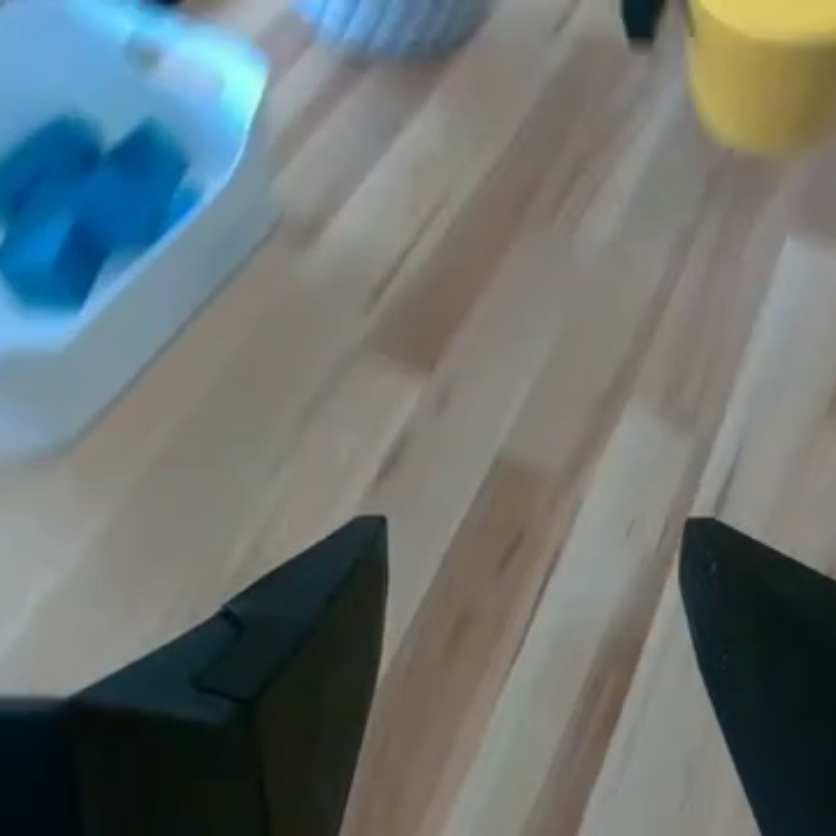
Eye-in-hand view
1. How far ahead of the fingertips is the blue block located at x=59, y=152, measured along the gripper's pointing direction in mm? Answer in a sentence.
The blue block located at x=59, y=152 is 306 mm ahead.
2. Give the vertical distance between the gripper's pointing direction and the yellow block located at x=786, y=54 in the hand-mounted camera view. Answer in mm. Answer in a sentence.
The yellow block located at x=786, y=54 is 67 mm up.
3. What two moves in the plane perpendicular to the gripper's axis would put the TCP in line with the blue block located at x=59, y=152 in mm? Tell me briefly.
225 mm left and 56 mm up, then it's aligned.
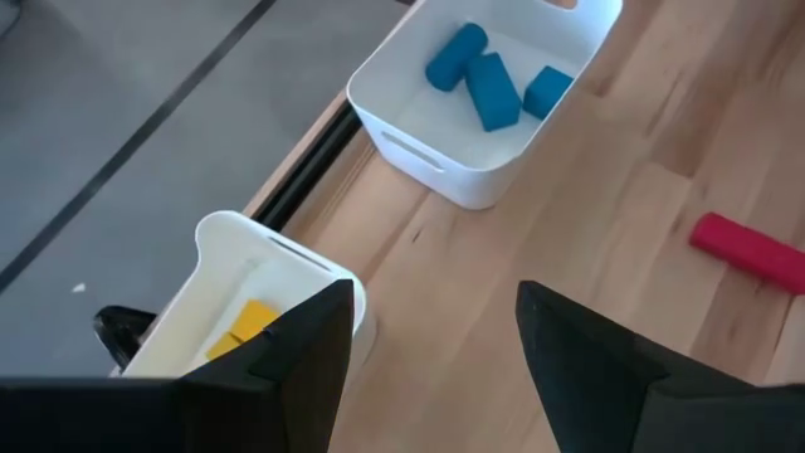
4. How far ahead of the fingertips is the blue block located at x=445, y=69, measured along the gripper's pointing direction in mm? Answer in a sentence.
The blue block located at x=445, y=69 is 305 mm ahead.
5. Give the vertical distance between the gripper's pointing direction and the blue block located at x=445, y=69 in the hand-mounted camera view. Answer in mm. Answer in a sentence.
The blue block located at x=445, y=69 is 66 mm up.
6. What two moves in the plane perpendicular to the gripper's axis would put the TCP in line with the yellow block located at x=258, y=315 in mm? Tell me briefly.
126 mm left and 116 mm down, then it's aligned.
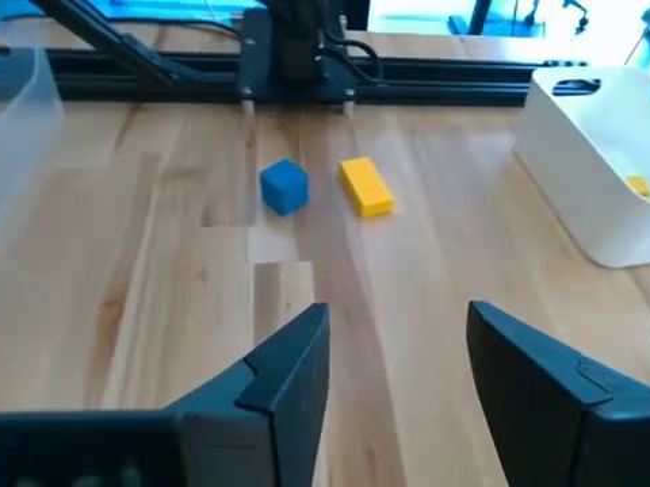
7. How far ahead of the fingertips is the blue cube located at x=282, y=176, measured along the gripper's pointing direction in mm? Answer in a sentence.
The blue cube located at x=282, y=176 is 267 mm ahead.
